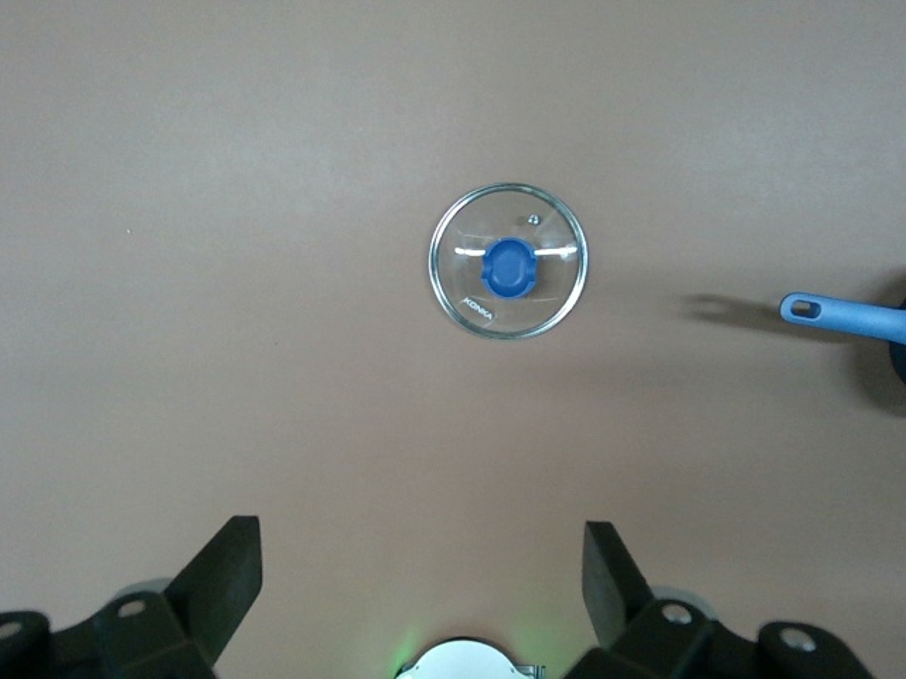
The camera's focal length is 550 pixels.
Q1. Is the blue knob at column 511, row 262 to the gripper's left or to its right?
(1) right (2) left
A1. (1) right

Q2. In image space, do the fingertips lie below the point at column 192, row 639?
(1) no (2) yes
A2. (1) no

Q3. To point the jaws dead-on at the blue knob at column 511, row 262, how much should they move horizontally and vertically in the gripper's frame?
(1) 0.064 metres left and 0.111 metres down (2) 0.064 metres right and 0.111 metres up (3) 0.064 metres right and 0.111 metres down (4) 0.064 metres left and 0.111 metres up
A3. (2) 0.064 metres right and 0.111 metres up

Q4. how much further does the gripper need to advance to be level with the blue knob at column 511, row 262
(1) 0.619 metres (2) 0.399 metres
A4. (2) 0.399 metres

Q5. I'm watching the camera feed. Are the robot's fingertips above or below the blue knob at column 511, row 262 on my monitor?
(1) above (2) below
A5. (2) below

